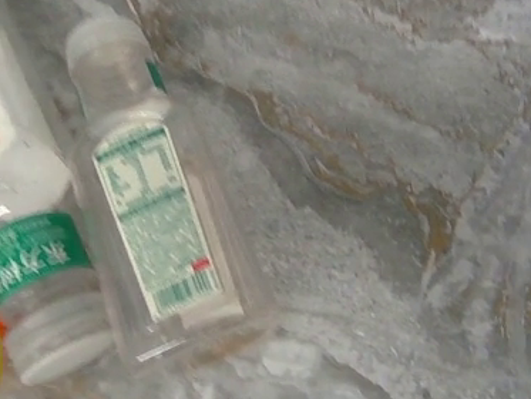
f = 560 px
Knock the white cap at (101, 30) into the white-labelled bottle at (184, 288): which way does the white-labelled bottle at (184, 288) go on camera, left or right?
Right
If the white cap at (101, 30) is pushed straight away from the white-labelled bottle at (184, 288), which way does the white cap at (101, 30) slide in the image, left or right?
Left
